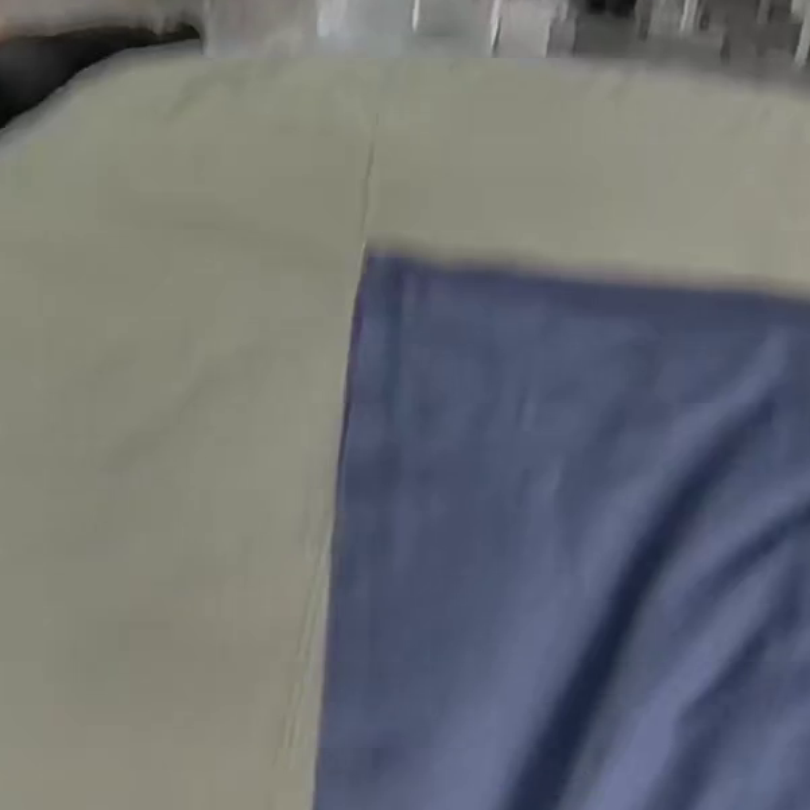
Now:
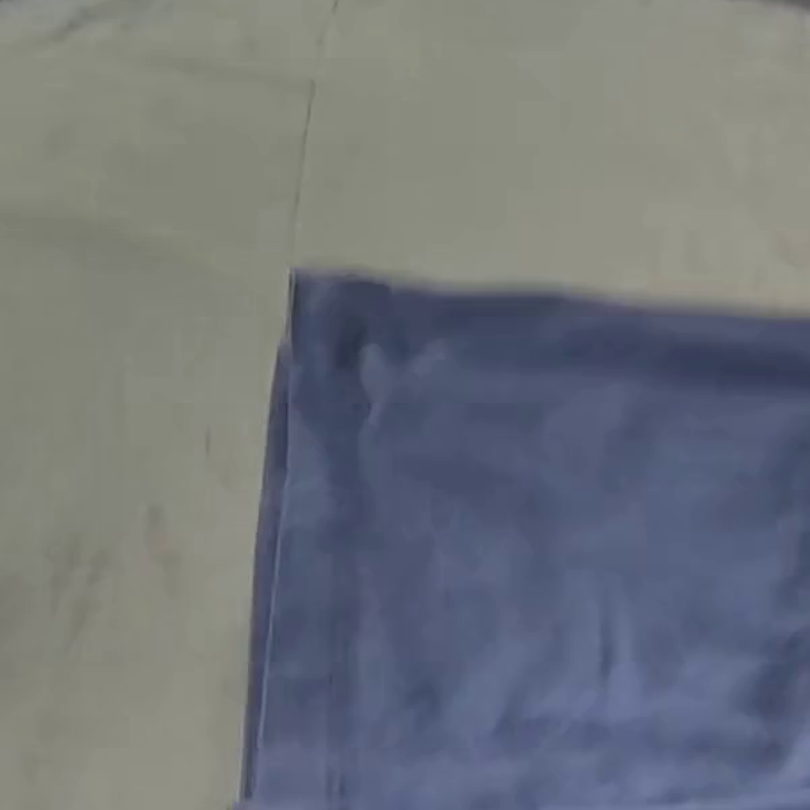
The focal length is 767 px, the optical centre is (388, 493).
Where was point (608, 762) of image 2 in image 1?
[539, 454]
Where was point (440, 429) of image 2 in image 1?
[459, 323]
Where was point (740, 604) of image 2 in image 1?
[617, 403]
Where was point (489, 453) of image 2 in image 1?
[486, 335]
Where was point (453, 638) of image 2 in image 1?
[463, 403]
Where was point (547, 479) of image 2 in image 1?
[516, 347]
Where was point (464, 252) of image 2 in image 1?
[477, 246]
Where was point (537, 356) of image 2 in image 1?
[515, 295]
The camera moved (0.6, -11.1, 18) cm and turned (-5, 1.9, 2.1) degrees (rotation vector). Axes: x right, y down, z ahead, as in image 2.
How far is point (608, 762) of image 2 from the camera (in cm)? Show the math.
Match in image 1: (539, 454)
Lens distortion: too large to triangulate
Estimated depth ≈ 16.3 cm
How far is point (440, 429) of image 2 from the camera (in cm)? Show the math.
Match in image 1: (459, 323)
Lens distortion: small
Without the rotation = (459, 323) rotated by (5, -1.9, -2.1) degrees = (427, 250)
Shift in y = 250 − 429 = -179 px
Pixels from centre = 250 − 493 = -243 px
Depth = (focal length × move down − pixels from centre × move ahead) / shift = (767 × (-11.1) − (-243) × 18) / (-179) = (-8513.7 − (-4374)) / (-179) = -4139.7 / (-179) = 23.1 cm
